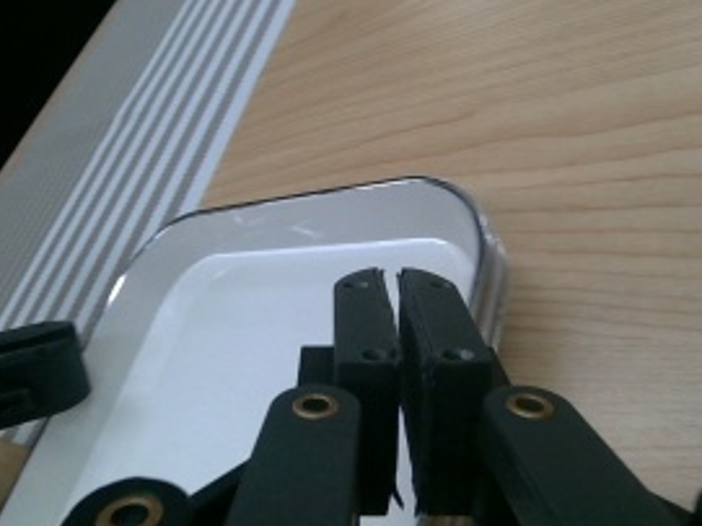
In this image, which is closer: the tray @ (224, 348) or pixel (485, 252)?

pixel (485, 252)

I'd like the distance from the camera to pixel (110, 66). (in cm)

48cm

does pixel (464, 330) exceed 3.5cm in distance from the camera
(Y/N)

Y

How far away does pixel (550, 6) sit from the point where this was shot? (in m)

0.21m

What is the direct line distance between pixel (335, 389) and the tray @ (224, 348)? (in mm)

133mm

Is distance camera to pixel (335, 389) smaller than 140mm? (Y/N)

Y

